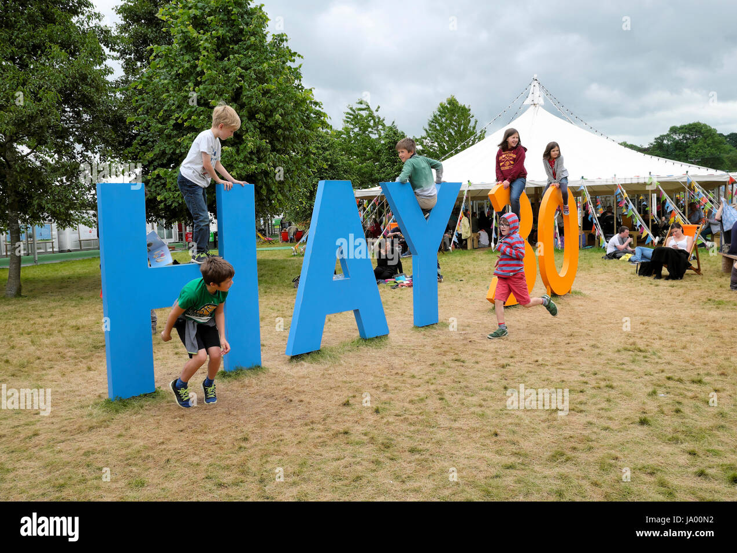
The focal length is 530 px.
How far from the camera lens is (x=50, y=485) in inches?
131

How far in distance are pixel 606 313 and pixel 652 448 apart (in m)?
5.27

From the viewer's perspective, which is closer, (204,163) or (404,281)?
(204,163)

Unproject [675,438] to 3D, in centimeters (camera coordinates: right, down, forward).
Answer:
(220, 116, 378)

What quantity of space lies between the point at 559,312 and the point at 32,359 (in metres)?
7.70

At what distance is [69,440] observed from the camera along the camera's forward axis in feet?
13.4

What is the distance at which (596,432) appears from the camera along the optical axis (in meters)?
3.96

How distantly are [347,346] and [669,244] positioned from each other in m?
10.4

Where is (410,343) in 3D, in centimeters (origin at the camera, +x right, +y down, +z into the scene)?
(55, 89, 699)

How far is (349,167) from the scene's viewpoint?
37.0 metres

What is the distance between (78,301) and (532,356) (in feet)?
34.2

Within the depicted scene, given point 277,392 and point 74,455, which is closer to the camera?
point 74,455

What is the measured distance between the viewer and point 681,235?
1342 cm

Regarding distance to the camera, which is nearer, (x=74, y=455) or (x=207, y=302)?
(x=74, y=455)

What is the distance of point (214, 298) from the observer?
14.9 feet

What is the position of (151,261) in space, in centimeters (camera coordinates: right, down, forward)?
(-310, -21, 748)

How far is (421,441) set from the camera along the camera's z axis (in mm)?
3884

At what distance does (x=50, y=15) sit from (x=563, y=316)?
45.4ft

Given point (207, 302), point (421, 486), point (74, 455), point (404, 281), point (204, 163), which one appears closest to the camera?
point (421, 486)

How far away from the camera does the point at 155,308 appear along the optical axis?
5119mm

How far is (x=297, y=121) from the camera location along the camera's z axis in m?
14.3

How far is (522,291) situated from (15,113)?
11.0m

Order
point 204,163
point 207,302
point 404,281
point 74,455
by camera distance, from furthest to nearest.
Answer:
point 404,281, point 204,163, point 207,302, point 74,455
